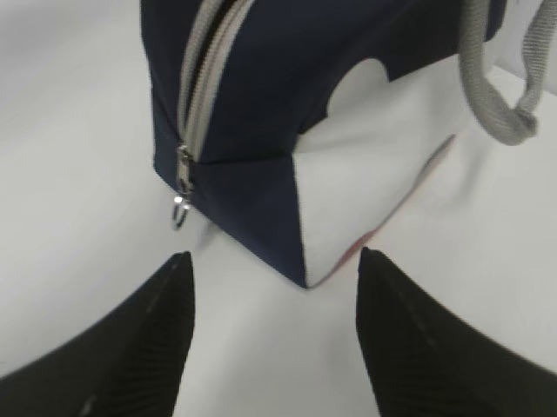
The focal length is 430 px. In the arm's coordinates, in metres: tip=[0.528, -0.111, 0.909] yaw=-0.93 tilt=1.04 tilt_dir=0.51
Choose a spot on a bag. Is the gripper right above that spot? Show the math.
Bag: pixel (305, 113)
Where the gripper would land: (216, 383)
Offset right in the image: about 0.019 m
Offset up in the image: about 0.091 m
Image right, in the arm's axes = (cos(yaw), sin(yaw)) = (cos(-0.93), sin(-0.93)) = (0.598, -0.802)
Image up, in the arm's axes = (-sin(yaw), cos(yaw)) = (0.802, 0.598)
Move = offset right * image right + offset up * image up = 0.019 * (0.598, -0.802) + 0.091 * (0.802, 0.598) = (0.084, 0.039) m
New position = tip + move = (0.528, -0.111) + (0.084, 0.039) = (0.612, -0.072) m
Distance to move = sqrt(0.084^2 + 0.039^2) = 0.093 m
Lined up (within 0.02 m)? 0.093 >= 0.02, so no
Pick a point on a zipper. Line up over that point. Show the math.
Zipper: pixel (194, 116)
Where the gripper would land: (216, 383)
Offset right in the image: about -0.028 m
Offset up in the image: about 0.087 m
Image right, in the arm's axes = (cos(yaw), sin(yaw)) = (cos(-0.93), sin(-0.93)) = (0.598, -0.802)
Image up, in the arm's axes = (-sin(yaw), cos(yaw)) = (0.802, 0.598)
Move = offset right * image right + offset up * image up = -0.028 * (0.598, -0.802) + 0.087 * (0.802, 0.598) = (0.053, 0.074) m
New position = tip + move = (0.528, -0.111) + (0.053, 0.074) = (0.581, -0.037) m
Distance to move = sqrt(0.053^2 + 0.074^2) = 0.091 m
Lined up already (within 0.02 m)? 0.091 >= 0.02, so no
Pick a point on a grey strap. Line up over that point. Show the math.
Grey strap: pixel (511, 126)
Where the gripper would land: (216, 383)
Offset right in the image: about 0.126 m
Offset up in the image: about 0.101 m
Image right, in the arm's axes = (cos(yaw), sin(yaw)) = (cos(-0.93), sin(-0.93)) = (0.598, -0.802)
Image up, in the arm's axes = (-sin(yaw), cos(yaw)) = (0.802, 0.598)
Move = offset right * image right + offset up * image up = 0.126 * (0.598, -0.802) + 0.101 * (0.802, 0.598) = (0.156, -0.041) m
New position = tip + move = (0.528, -0.111) + (0.156, -0.041) = (0.684, -0.152) m
Distance to move = sqrt(0.156^2 + (-0.041)^2) = 0.161 m
Lined up already (within 0.02 m)? 0.161 >= 0.02, so no
